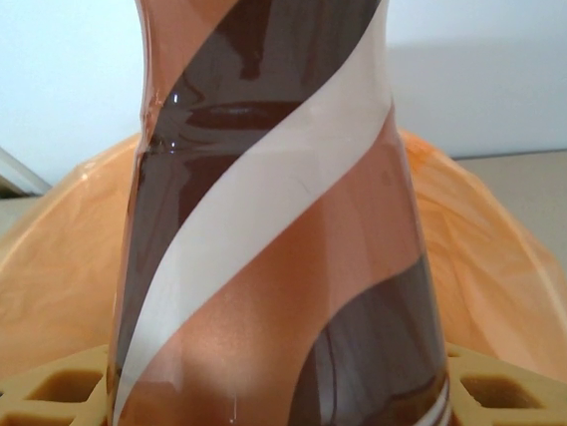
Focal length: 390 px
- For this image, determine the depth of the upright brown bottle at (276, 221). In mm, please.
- ~57 millimeters
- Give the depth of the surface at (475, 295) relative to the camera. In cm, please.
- ~16.9 centimeters
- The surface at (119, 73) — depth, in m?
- ~0.446 meters
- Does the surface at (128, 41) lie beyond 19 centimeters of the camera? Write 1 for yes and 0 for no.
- 1
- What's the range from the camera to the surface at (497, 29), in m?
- ~0.364 meters
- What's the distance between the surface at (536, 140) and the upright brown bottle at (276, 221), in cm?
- ~54.6 centimeters
